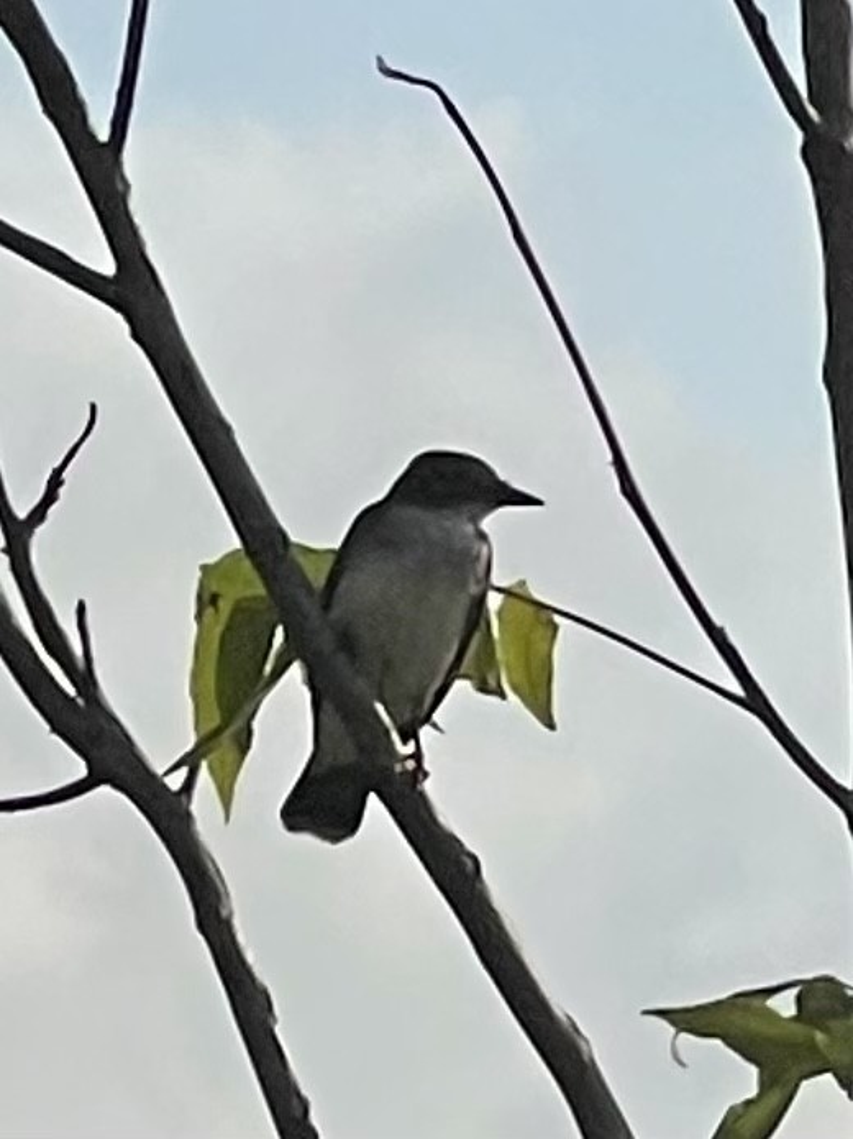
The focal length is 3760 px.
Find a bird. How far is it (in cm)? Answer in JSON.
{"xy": [399, 621], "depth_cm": 159.1}
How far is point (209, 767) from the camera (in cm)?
100.7
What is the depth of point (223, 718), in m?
1.00
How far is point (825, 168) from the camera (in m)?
0.95
